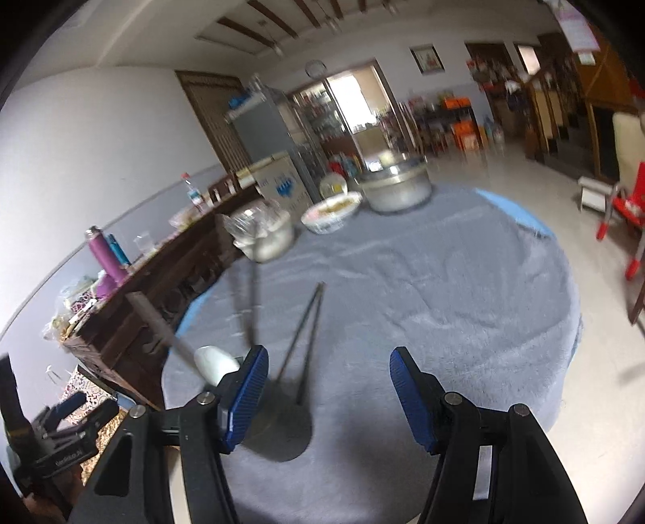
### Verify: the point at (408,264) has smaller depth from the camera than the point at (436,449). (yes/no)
no

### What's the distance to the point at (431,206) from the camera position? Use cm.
53.8

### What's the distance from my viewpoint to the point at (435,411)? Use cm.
7.2

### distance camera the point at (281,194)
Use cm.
214.2

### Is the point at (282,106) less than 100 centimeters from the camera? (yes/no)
no

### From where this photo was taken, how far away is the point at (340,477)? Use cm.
18.1

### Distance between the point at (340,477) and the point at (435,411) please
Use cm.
17.6

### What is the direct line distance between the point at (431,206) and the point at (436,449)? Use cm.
57.6

